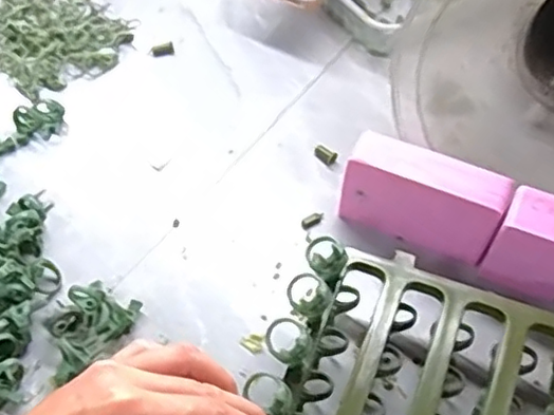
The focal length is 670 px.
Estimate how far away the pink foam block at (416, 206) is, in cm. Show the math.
Endpoints: (343, 174), (498, 228)
True size ≈ 11.8 cm
Size in the image = √((498 - 343)² + (228 - 174)²) = 164 px
Distance = focal length · true size / size in the image = 670 · 11.8 / 164 = 48.2 cm
